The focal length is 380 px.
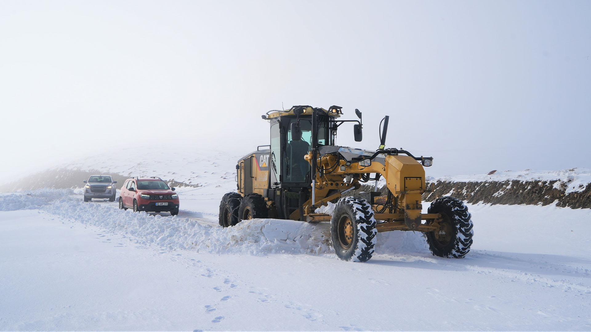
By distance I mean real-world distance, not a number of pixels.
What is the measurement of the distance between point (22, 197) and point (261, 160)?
1572 centimetres

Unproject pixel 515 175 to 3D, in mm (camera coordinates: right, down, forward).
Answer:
(8005, 330, 13828)

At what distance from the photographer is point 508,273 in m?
5.54

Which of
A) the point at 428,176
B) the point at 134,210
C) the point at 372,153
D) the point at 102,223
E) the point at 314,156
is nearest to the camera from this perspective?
the point at 372,153

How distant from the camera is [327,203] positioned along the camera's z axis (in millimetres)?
7762

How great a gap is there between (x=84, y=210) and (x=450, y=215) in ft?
43.5

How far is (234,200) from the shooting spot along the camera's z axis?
11.2m

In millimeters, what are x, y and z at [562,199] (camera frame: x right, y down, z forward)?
(7619, 969, 10844)

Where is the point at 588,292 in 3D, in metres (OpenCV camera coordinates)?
(3.52, 1.52, 4.57)

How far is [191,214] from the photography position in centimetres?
1730

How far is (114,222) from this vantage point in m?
10.8

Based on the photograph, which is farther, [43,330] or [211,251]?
[211,251]

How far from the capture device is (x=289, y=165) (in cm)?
916

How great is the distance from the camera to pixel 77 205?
15984 mm

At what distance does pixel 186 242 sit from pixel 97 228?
161 inches

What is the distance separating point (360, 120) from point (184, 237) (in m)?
4.59

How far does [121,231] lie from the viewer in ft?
31.1

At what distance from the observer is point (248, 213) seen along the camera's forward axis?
31.7ft

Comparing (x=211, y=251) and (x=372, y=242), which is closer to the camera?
(x=372, y=242)

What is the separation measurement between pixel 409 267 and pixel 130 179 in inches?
590

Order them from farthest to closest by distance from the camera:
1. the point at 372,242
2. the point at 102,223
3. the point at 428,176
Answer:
the point at 428,176
the point at 102,223
the point at 372,242

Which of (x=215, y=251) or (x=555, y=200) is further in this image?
(x=555, y=200)

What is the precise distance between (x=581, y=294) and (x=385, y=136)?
3516 mm
